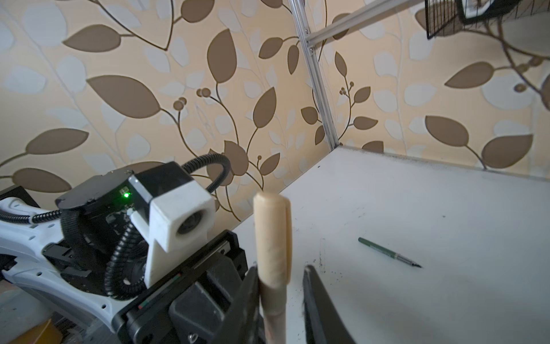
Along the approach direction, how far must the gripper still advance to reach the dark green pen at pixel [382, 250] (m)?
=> 0.224 meters
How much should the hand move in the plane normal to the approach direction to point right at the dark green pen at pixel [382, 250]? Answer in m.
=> 0.215 meters to the right, 0.240 meters down
